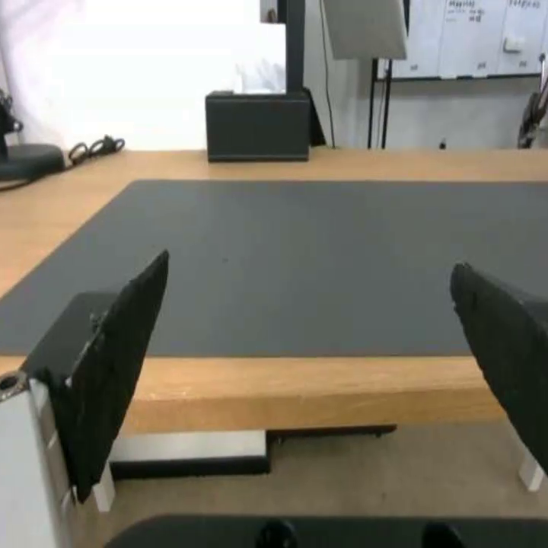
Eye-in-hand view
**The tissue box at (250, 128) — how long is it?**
Looks like 19.8 centimeters.

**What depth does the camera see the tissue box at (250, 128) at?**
71.4 centimeters from the camera.

